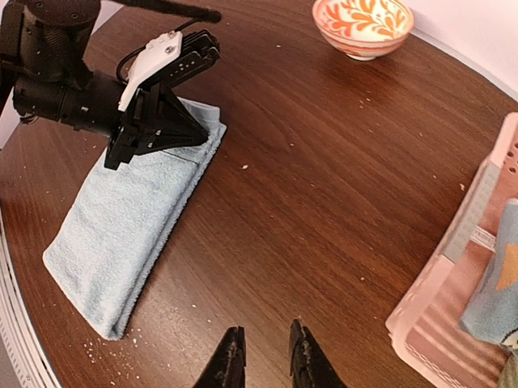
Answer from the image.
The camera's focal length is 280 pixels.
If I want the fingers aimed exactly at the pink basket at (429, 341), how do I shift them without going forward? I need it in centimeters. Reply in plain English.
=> In the plane normal to the approach direction, the tool must move to align with the pink basket by 14.5 cm to the right and 10.8 cm down.
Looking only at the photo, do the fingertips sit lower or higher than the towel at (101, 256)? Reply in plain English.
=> The fingertips are lower in the photo.
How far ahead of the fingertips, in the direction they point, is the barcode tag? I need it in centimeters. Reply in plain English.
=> To be level with the barcode tag, the gripper must still advance 9.9 cm.
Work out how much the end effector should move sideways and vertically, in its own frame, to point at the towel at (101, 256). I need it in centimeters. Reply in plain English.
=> Aligning the claw with the towel at (101, 256) in the tool frame takes 19.9 cm to the left and 10.1 cm down.
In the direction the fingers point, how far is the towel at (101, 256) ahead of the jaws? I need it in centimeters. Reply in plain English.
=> Depth-wise, along the approach, the towel at (101, 256) lies in front of the fingers by 17.0 cm.
